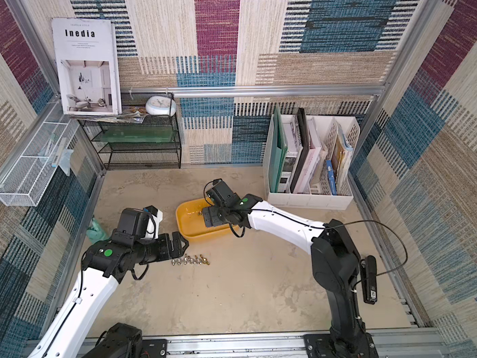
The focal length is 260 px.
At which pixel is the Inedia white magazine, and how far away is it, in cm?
(90, 83), 80.0 cm
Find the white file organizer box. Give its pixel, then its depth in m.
(313, 159), 0.958 m
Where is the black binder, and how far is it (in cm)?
(301, 112), 97.2 cm
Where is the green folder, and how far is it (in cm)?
(278, 153), 85.6 cm
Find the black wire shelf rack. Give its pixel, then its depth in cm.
(118, 139), 95.1 cm
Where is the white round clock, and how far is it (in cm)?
(155, 104), 91.8 cm
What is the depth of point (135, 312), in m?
0.828
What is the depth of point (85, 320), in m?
0.432
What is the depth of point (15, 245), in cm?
73.8
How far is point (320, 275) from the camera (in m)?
0.538
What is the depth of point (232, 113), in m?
1.066
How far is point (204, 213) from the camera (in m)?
0.842
